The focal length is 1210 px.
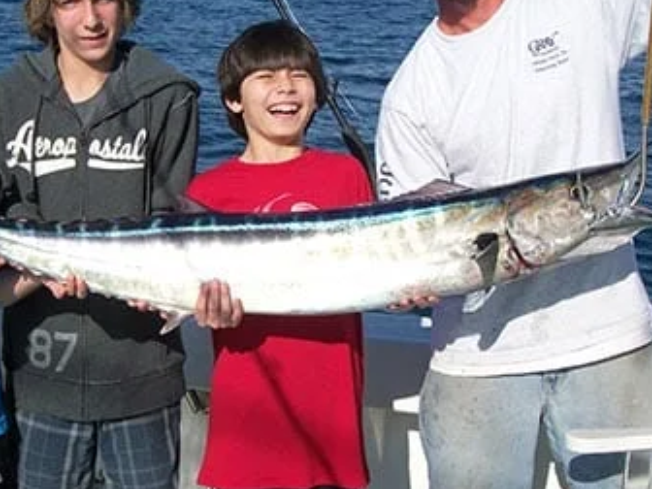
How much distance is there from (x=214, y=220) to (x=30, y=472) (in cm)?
89

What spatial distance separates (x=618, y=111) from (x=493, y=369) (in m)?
0.76

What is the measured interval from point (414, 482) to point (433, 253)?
3.51 feet

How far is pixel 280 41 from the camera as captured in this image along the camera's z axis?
3.43 metres

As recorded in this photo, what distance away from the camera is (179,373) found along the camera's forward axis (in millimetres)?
3487

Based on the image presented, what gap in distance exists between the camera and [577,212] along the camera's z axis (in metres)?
2.99

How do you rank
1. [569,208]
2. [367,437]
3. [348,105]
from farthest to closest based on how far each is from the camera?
1. [348,105]
2. [367,437]
3. [569,208]

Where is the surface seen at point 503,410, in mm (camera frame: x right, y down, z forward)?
(470, 440, 3235)

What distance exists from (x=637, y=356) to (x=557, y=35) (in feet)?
2.82

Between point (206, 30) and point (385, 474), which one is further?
point (206, 30)

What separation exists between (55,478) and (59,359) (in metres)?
0.34

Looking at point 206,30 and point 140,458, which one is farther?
point 206,30

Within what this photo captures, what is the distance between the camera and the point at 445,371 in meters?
3.30

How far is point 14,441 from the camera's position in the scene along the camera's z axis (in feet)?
11.2

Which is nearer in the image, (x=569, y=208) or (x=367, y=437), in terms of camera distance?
(x=569, y=208)

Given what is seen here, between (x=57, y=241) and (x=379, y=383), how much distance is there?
1.10m

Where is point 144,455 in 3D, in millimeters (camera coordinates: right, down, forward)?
(-515, 599, 3407)

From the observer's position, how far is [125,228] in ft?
10.9

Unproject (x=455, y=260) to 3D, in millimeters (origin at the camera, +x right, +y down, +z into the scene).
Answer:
(331, 43, 3145)

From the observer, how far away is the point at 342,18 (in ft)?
140

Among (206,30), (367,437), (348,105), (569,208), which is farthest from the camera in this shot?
(206,30)

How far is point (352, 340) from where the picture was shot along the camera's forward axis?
338 cm

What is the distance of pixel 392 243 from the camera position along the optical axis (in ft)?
10.5
